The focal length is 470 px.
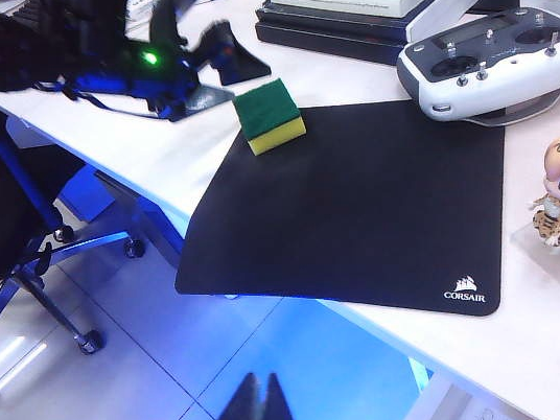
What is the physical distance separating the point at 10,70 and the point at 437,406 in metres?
0.452

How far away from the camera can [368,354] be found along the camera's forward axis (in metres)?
1.174

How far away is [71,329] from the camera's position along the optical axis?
1.451 m

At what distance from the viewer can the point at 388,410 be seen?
1.074 metres

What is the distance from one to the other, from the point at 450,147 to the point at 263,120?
0.701 feet

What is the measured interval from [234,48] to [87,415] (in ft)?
3.927

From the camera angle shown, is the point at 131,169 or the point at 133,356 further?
the point at 133,356

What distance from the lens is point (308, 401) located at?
114.3 cm

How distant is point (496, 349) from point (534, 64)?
266 millimetres

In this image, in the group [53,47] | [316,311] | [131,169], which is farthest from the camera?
[316,311]

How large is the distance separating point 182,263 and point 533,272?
0.321m

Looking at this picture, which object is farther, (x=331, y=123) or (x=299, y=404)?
(x=299, y=404)

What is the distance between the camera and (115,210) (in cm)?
192.7

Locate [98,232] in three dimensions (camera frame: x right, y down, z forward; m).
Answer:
(-0.692, 0.085, 1.867)

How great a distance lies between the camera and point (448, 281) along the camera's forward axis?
0.373 metres

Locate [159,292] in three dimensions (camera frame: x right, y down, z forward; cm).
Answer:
(-38.2, 26.0, 154.5)

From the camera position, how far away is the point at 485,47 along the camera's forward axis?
473 millimetres

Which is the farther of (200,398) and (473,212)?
(200,398)

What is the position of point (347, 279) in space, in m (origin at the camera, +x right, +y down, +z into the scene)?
(0.058, 0.060, 0.406)

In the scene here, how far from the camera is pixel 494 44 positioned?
1.543 ft

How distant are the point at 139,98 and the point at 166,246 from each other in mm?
1068

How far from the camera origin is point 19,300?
174.7 cm

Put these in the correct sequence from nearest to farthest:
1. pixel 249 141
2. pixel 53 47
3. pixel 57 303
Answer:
1. pixel 53 47
2. pixel 249 141
3. pixel 57 303
